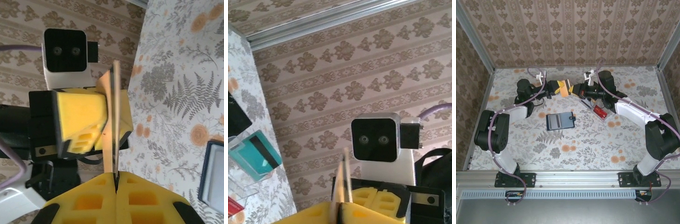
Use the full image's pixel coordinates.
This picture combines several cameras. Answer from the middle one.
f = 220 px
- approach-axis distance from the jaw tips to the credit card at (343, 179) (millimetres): 17
